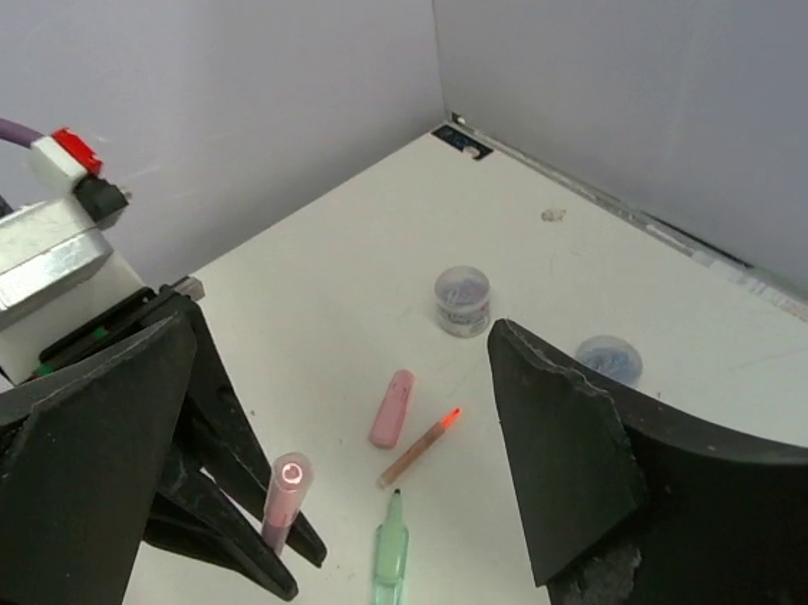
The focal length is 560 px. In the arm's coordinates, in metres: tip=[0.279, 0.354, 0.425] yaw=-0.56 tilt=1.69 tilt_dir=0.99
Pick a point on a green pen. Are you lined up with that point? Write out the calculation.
Green pen: pixel (393, 532)
Spot straight below the gripper: below the picture
Gap right in the picture ≈ -0.042 m
Gap up in the picture ≈ 0.094 m
Picture right, in the arm's axes = (cos(yaw), sin(yaw)) = (cos(-0.56), sin(-0.56)) = (0.847, -0.531)
Picture up, in the arm's axes = (-sin(yaw), cos(yaw)) = (0.531, 0.847)
Move = gap right × picture right + gap up × picture up = -0.042 × (0.847, -0.531) + 0.094 × (0.531, 0.847) = (0.014, 0.102) m
Target = tip + move = (0.279, 0.354) + (0.014, 0.102) = (0.293, 0.456) m
Length of the move = √(0.014² + 0.102²) = 0.103 m
Lined up (within 0.02 m)? 0.103 ≥ 0.02, so no
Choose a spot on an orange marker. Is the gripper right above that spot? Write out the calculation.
Orange marker: pixel (441, 426)
Spot straight below the gripper: below the picture
Gap right in the picture ≈ 0.008 m
Gap up in the picture ≈ 0.193 m
Picture right, in the arm's axes = (cos(yaw), sin(yaw)) = (cos(-0.56), sin(-0.56)) = (0.847, -0.531)
Picture up, in the arm's axes = (-sin(yaw), cos(yaw)) = (0.531, 0.847)
Move = gap right × picture right + gap up × picture up = 0.008 × (0.847, -0.531) + 0.193 × (0.531, 0.847) = (0.109, 0.159) m
Target = tip + move = (0.279, 0.354) + (0.109, 0.159) = (0.388, 0.513) m
Length of the move = √(0.109² + 0.159²) = 0.193 m
Lined up (within 0.02 m)? 0.193 ≥ 0.02, so no
